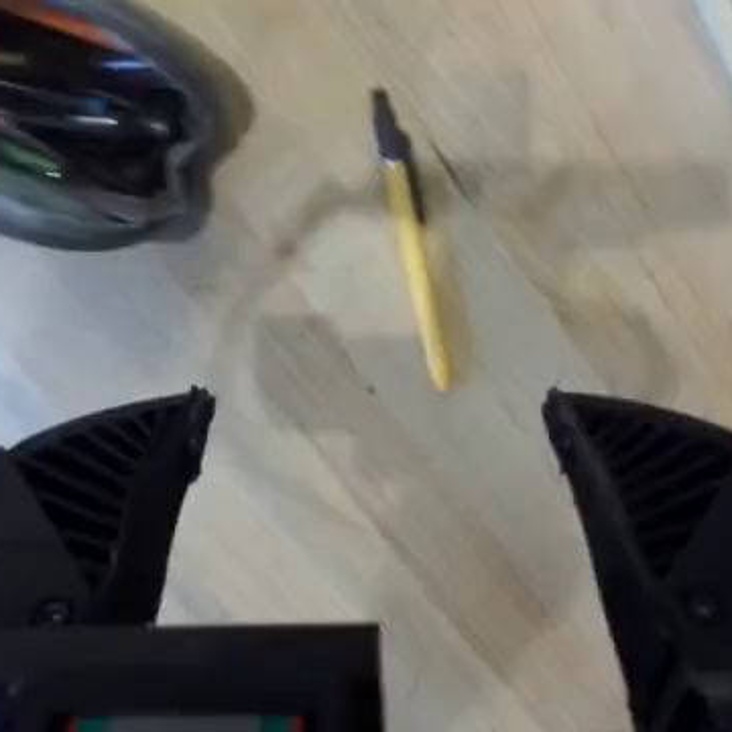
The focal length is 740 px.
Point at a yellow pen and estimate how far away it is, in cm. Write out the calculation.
Location: (391, 139)
Endpoints: (384, 90), (444, 391)
Size in the image = sqrt((444 - 384)^2 + (391 - 90)^2) = 307 px
Actual size ≈ 14.5 cm
Depth = focal length * actual size / size in the image = 740 * 14.5 / 307 = 35.0 cm
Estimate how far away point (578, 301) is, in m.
0.361
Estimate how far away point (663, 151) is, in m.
0.345
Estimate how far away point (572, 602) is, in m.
0.397
